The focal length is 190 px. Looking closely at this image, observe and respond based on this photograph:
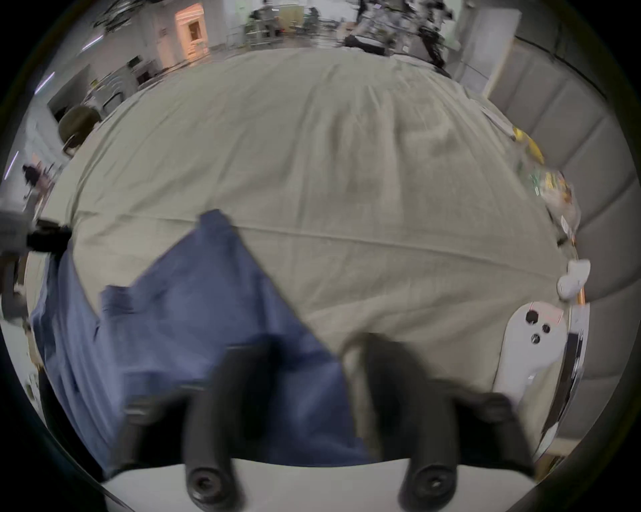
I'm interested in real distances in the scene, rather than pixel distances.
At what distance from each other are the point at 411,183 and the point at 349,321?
0.125 meters

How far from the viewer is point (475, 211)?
0.140 meters

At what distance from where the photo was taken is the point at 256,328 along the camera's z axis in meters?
0.102

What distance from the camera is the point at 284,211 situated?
0.128 metres

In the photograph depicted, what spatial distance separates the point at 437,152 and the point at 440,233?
11.0 cm

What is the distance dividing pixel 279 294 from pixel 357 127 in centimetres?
18.0

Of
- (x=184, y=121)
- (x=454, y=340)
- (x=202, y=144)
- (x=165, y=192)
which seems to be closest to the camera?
(x=454, y=340)

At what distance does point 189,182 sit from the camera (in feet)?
0.446

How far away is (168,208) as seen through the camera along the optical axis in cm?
12.6

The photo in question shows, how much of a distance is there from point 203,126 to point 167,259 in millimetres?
174

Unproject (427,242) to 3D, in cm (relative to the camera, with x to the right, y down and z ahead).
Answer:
(7.8, -1.0, 12.6)

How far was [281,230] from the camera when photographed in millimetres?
124

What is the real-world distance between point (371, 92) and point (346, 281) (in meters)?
0.287

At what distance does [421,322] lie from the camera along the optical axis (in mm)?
107

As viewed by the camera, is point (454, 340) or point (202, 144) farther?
point (202, 144)

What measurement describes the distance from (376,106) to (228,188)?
21.2 centimetres

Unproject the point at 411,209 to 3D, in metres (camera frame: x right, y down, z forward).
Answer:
(0.071, -0.036, 0.134)

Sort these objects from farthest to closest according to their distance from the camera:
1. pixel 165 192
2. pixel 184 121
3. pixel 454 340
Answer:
pixel 184 121
pixel 165 192
pixel 454 340

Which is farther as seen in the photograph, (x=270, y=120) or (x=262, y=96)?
(x=262, y=96)

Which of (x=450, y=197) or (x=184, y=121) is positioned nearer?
(x=450, y=197)

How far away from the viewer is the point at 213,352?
9.4 cm

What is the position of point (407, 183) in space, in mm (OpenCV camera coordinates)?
(74, -62, 143)

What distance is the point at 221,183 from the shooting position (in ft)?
0.445
